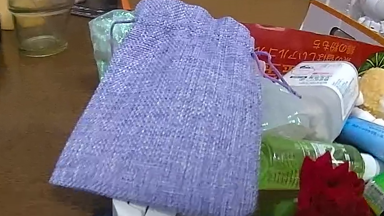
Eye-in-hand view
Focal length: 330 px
Prompt: Do you know how wide the purple cloth pouch seen at (172, 113) is? In mm, please. No need to be exact. Answer in JSON.
Response: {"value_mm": 92}

Prompt: The purple cloth pouch seen at (172, 113) — depth? In mm, please. No need to be exact. Answer in JSON.
Response: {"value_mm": 159}

